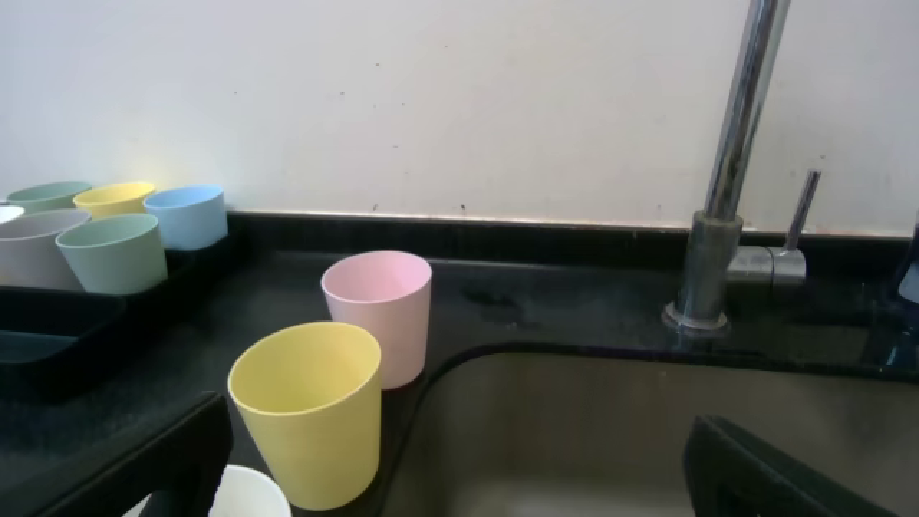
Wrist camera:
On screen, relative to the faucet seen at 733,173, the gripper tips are lower.
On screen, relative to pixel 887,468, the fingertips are higher.
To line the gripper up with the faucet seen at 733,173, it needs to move 203 millimetres right.
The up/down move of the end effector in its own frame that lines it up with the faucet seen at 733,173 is 34 millimetres down.
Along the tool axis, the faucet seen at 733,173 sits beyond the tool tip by 274 millimetres.
